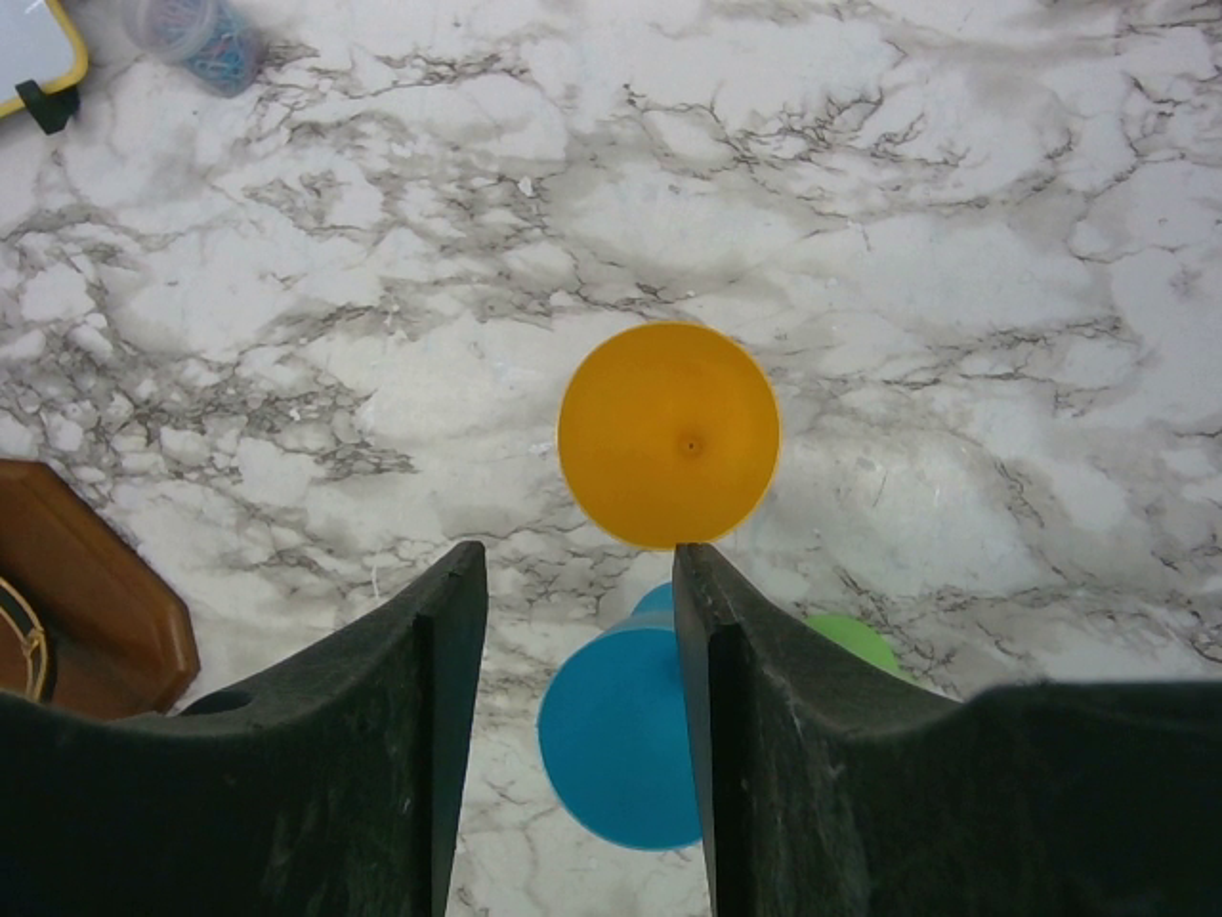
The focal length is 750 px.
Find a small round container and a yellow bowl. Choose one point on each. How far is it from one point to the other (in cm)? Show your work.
Small round container: at (613, 715), depth ≈ 27.4 cm
Yellow bowl: at (669, 438), depth ≈ 27.6 cm
Gap in the image plane ≈ 10.3 cm
Depth gap = 27.6 - 27.4 = 0.2 cm
Total distance = √(gap in the image plane² + depth gap²) = √(10.3² + 0.2²) = 10.3 cm
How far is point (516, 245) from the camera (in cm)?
45.6
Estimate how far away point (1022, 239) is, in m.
0.406
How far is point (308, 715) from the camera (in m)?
0.069
